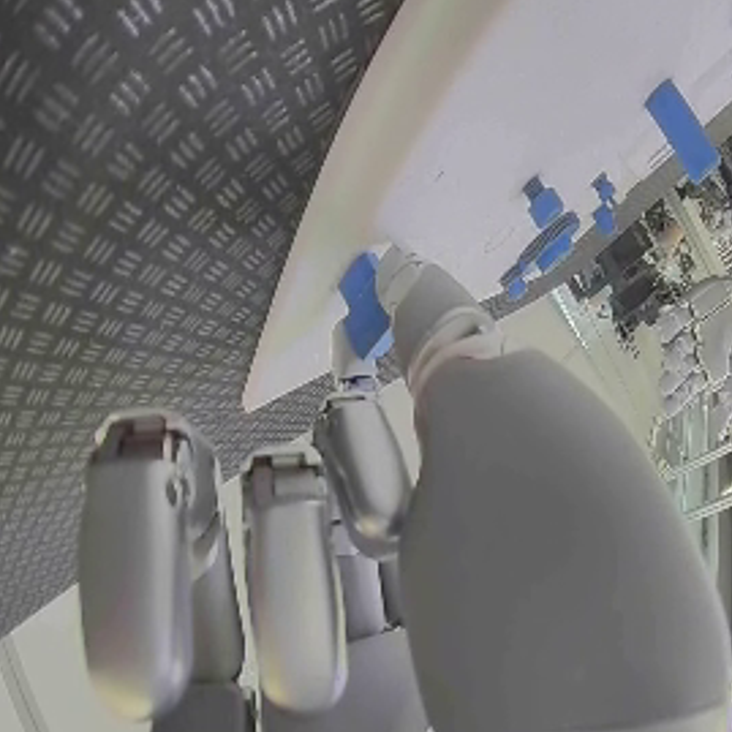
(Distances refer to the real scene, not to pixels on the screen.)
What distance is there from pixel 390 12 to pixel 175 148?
5.0cm

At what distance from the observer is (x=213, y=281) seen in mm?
109

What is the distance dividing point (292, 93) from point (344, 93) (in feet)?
0.045

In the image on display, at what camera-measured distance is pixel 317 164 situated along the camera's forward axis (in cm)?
9.6

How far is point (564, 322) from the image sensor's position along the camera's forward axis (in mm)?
1338

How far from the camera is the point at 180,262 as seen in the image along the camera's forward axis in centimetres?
9.5

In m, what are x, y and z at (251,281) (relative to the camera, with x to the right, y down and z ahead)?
(-0.038, -0.022, 0.120)

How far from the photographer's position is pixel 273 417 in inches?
9.11

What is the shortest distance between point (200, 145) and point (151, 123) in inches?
0.49

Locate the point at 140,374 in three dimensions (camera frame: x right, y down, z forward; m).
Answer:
(-0.079, 0.001, 0.118)

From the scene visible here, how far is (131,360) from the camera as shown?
0.110 meters

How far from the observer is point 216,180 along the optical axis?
3.21 inches

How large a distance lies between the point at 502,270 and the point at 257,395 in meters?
0.196

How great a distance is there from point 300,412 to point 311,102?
0.197 m

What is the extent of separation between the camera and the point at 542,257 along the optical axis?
255mm

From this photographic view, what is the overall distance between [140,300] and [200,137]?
1.70 inches

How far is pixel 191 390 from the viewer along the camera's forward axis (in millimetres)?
148

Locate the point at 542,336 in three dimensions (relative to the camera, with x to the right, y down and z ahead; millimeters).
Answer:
(671, -101, 1294)
